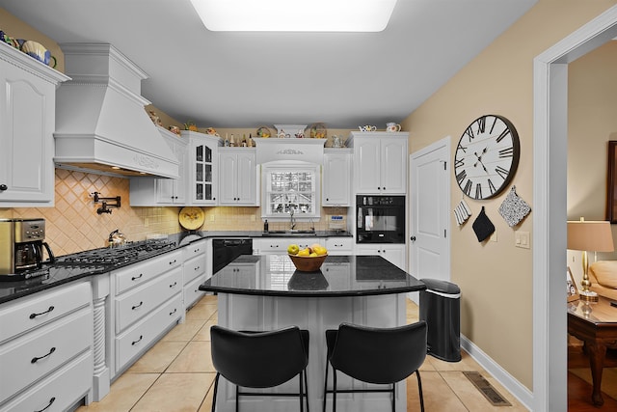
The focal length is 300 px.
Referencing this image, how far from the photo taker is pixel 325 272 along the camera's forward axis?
209 cm

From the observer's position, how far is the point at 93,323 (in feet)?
6.77

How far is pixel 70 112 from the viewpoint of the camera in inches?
90.4

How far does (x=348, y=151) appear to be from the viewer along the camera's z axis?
470 centimetres

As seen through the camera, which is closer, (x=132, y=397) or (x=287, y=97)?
(x=132, y=397)

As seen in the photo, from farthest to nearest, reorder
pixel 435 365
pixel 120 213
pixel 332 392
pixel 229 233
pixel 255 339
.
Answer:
pixel 229 233, pixel 120 213, pixel 435 365, pixel 332 392, pixel 255 339

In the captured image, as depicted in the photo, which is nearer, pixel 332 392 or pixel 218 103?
pixel 332 392

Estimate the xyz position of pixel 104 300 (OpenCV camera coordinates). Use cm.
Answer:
(-145, 67, 217)

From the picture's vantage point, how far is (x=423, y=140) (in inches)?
152

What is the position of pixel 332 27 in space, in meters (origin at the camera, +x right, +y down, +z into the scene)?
(0.15, -1.11, 1.88)

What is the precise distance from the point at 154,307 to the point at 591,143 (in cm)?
422

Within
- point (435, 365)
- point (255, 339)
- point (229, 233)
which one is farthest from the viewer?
point (229, 233)

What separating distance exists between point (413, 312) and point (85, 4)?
432 cm

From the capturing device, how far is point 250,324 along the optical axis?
1.87m

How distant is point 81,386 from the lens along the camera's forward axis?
6.46ft

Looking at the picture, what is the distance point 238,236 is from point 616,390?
160 inches

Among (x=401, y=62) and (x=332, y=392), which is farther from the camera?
(x=401, y=62)

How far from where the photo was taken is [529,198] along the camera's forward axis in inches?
82.0

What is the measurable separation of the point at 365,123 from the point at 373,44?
2319mm

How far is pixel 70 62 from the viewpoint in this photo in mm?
2492

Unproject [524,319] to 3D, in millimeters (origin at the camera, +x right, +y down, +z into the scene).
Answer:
(1508, 793, 2119)

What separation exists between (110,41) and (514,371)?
3997 millimetres

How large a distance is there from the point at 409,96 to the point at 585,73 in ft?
5.18
